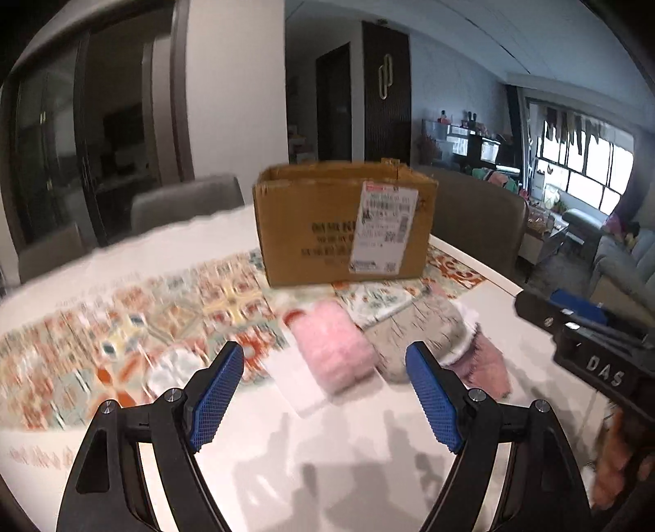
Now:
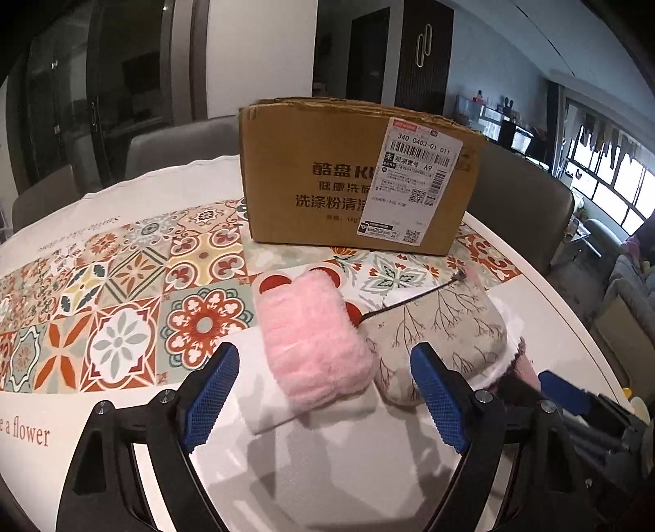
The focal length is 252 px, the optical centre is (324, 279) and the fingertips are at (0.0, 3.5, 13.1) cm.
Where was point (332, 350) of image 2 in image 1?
[348, 351]
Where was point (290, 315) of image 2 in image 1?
[318, 333]
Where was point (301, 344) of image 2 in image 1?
[328, 348]
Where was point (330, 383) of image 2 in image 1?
[350, 372]
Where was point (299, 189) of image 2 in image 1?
[303, 244]
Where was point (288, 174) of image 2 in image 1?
[294, 234]
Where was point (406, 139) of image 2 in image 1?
[376, 197]
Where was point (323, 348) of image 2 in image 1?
[342, 348]
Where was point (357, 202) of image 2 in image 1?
[346, 248]
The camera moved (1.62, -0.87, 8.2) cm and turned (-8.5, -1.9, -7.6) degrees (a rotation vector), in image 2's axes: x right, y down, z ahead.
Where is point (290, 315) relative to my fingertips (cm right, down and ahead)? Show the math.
Match in image 1: (318, 333)
Lens distortion: small
Corrected for the turn = (318, 333) rotated by (8.5, 1.9, 7.6) degrees = (322, 294)
Disparity in x = 322 − 290 = 32 px
Pixels from centre = 322 − 324 = -2 px
Depth = (focal length × move right − pixels from centre × move ahead) / disparity = (252 × 1.62 − (-2) × 8.2) / 32 = (408.24 − (-16.4)) / 32 = 424.64 / 32 = 13.3 cm
Right of the camera = (x − centre x) × depth / focal length = (290 − 324) × 13.3 / 252 = -1.8 cm
Down from the camera = (y − centre y) × depth / focal length = (315 − 279) × 13.3 / 252 = 1.9 cm
From the fingertips = (right, down, depth) − fingertips = (-1.8, 1.9, 13.3) − (0.0, 3.5, 13.1) = (-1.8, -1.6, 0.2) cm
Between the fingers? maybe
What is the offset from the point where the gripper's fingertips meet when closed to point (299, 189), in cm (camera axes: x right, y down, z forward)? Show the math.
Match in image 1: (303, 244)
Lens distortion: too large to triangulate
Depth by eye ≈ 22.2 cm
Right of the camera ≈ -2.3 cm
Down from the camera ≈ -8.3 cm
From the fingertips = (right, down, depth) − fingertips = (-2.3, -8.3, 22.2) − (0.0, 3.5, 13.1) = (-2.3, -11.8, 9.1) cm
Between the fingers? no
